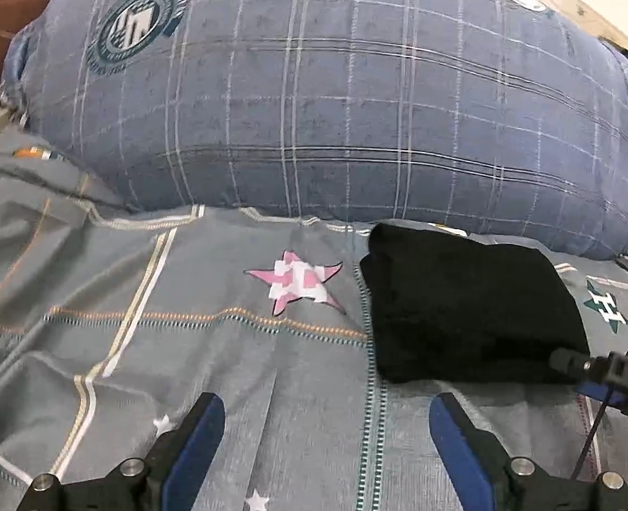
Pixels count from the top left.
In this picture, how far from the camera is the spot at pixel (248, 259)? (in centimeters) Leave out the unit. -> 34.9
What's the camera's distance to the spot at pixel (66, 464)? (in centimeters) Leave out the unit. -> 15.7
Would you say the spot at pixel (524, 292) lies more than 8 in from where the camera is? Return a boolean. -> True
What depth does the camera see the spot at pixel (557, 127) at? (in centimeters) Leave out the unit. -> 43.0
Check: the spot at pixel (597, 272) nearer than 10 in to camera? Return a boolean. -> False
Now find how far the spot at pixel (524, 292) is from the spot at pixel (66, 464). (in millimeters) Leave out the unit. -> 395
